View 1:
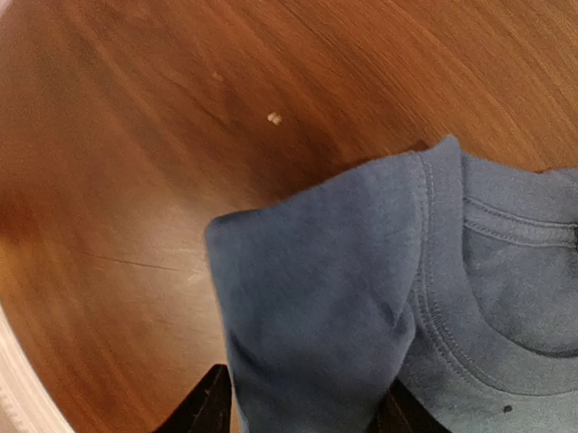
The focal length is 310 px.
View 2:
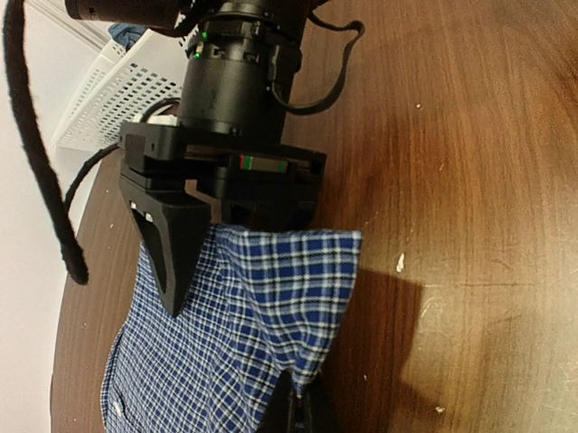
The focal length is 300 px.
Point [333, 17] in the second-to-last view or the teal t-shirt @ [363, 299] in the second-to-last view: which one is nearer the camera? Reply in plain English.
Of point [333, 17] in the second-to-last view and the teal t-shirt @ [363, 299] in the second-to-last view, the lower depth value goes to the teal t-shirt @ [363, 299] in the second-to-last view.
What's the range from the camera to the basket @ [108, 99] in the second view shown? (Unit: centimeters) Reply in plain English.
The basket @ [108, 99] in the second view shown appears at a camera distance of 30.6 cm.
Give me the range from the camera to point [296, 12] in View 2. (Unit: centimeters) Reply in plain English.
The range from the camera to point [296, 12] in View 2 is 12.0 cm.
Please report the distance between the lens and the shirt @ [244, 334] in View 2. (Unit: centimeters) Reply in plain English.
Seen from the camera, the shirt @ [244, 334] in View 2 lies at a depth of 13.1 cm.
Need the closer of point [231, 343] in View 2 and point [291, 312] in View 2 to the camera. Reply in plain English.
Depth-wise, of point [231, 343] in View 2 and point [291, 312] in View 2, the nearer is point [291, 312] in View 2.
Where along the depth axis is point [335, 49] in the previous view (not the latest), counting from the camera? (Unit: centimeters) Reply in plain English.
The z-distance from the camera to point [335, 49] in the previous view (not the latest) is 13.6 cm.
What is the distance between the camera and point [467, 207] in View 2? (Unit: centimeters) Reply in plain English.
Point [467, 207] in View 2 lies at roughly 13.8 cm from the camera.
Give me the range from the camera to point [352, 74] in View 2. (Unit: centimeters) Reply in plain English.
The distance between the lens and point [352, 74] in View 2 is 21.1 cm.
